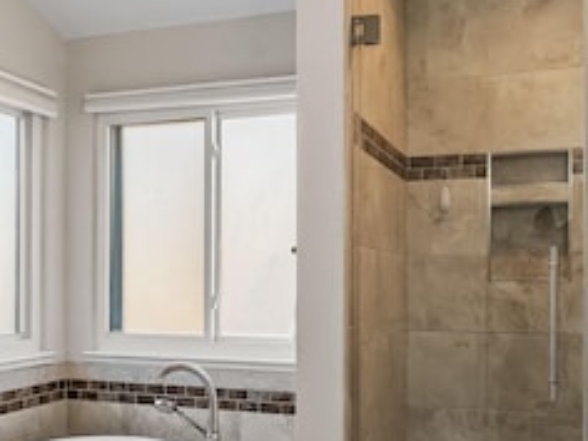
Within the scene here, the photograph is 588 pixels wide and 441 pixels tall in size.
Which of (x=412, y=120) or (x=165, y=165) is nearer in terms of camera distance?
(x=412, y=120)

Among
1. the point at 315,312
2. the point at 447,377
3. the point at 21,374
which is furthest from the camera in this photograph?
the point at 21,374

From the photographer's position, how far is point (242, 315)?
3.25m

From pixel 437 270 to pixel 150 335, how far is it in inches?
57.3

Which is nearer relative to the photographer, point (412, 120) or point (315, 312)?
point (315, 312)

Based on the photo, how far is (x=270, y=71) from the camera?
3.23m

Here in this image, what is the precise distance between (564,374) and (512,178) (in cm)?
65

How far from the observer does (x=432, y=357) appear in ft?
8.32

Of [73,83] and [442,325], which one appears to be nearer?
[442,325]

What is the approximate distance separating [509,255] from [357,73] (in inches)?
31.0

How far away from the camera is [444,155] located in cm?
258

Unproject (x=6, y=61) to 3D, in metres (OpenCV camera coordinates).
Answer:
(-1.21, -0.66, 3.10)

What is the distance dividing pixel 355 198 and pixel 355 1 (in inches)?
22.9

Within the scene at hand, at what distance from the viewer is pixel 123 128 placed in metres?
3.51

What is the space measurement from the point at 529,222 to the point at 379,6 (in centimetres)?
84

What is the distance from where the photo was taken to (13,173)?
3.29 metres

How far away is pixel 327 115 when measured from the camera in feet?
7.00

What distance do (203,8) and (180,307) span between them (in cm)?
131

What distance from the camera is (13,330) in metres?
3.24

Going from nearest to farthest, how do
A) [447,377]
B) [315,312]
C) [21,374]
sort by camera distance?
[315,312] → [447,377] → [21,374]

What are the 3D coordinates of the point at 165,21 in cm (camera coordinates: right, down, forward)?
(-58, -87, 333)

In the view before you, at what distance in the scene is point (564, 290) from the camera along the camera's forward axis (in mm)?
2377

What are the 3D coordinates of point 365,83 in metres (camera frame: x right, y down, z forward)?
(0.21, -0.41, 2.30)
